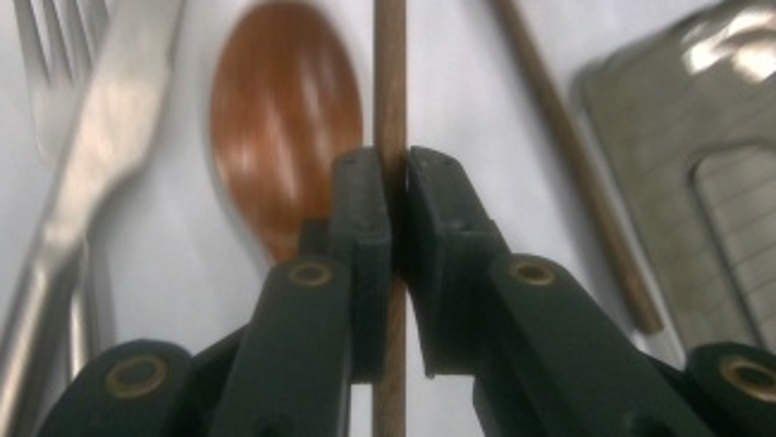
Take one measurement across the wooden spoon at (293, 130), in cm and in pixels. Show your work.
Real span ≈ 4.0 cm
Endpoints: (211, 130), (361, 130)
Span in pixels = 361 - 211 = 150 px
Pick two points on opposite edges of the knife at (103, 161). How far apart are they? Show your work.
Real span ≈ 1.8 cm
Endpoints: (67, 149), (132, 171)
Span in pixels = sqrt((132 - 67)^2 + (171 - 149)^2) = 69 px
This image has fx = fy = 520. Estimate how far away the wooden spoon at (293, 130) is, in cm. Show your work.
Distance = focal length * real span / span in pixels = 520 * 4.0 / 150 = 13.9 cm
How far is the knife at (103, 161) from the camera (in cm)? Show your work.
Distance = focal length * real span / span in pixels = 520 * 1.8 / 69 = 13.6 cm
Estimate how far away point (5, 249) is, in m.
0.136
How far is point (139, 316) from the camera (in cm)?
14.0
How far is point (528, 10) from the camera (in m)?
0.172
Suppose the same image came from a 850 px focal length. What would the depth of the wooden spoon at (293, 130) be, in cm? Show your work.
Distance = focal length * real span / span in pixels = 850 * 4.0 / 150 = 22.7 cm
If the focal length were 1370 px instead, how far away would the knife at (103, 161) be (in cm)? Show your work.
Distance = focal length * real span / span in pixels = 1370 * 1.8 / 69 = 35.7 cm
